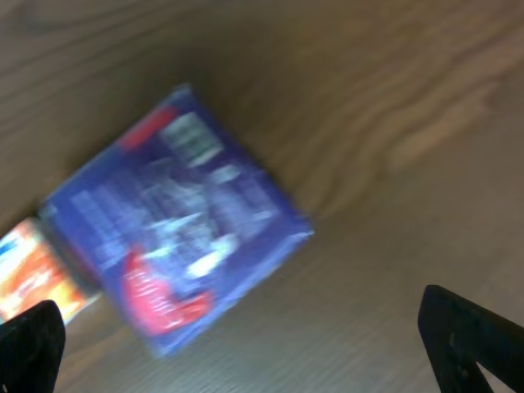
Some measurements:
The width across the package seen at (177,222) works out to 0.116 m.
